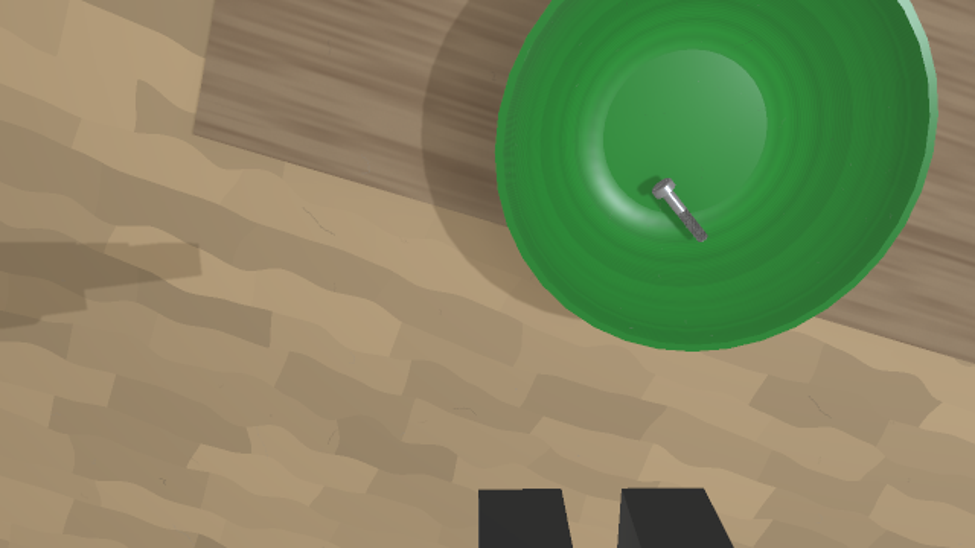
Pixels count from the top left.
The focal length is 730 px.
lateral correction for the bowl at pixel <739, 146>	Right.
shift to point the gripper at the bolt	3 inches to the right / 0 inches up.
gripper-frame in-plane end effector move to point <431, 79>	1 inch to the left / 2 inches up.
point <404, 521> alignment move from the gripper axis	2 inches to the left / 6 inches down.
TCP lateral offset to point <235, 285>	5 inches to the left.
